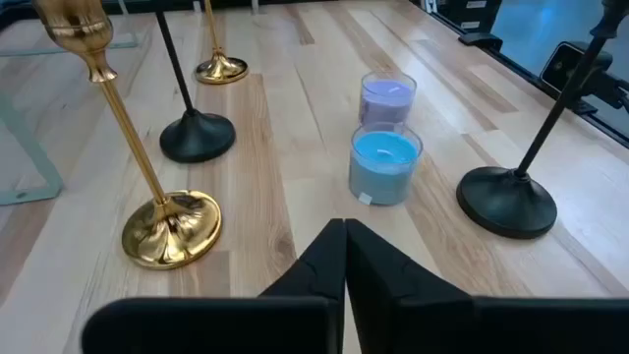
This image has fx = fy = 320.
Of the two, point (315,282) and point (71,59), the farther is point (71,59).
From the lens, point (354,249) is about 84 millimetres away.
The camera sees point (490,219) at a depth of 230 millimetres.
